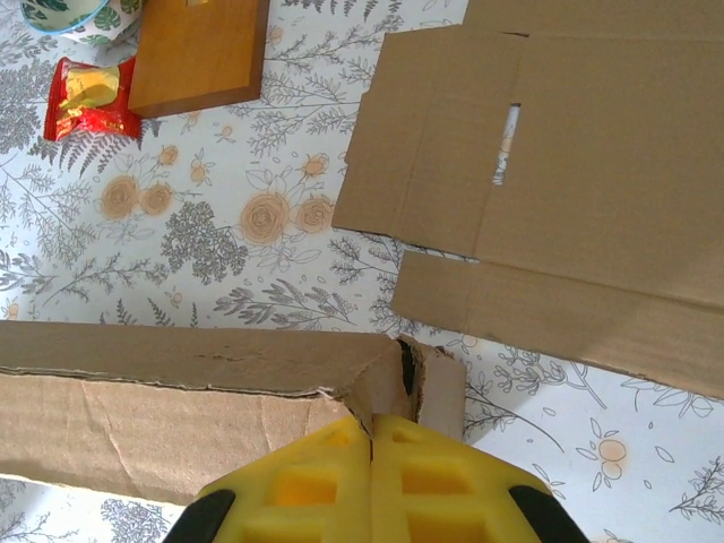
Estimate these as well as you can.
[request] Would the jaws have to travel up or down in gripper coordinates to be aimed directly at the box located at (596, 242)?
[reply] down
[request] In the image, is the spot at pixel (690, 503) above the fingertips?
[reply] no
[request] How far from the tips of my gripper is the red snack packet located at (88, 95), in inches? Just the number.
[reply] 17.0
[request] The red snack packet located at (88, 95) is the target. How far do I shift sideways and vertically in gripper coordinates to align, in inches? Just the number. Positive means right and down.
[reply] (-9.6, -1.9)
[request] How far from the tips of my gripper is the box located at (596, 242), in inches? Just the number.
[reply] 8.6
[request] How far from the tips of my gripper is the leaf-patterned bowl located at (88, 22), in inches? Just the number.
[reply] 17.1
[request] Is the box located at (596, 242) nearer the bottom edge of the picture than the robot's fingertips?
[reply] no
